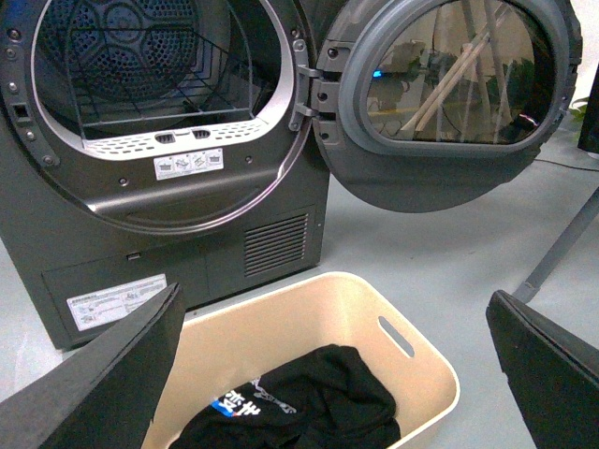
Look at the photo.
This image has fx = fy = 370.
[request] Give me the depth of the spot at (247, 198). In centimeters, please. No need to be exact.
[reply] 73 centimeters
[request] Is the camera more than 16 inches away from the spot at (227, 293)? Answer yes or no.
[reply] Yes
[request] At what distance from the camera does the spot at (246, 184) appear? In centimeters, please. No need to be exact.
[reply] 71 centimeters
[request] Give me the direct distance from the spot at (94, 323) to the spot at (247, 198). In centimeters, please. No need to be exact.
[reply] 37 centimeters
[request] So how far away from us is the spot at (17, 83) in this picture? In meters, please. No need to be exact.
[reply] 0.47 meters
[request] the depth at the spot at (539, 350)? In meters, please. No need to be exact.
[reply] 0.08 meters
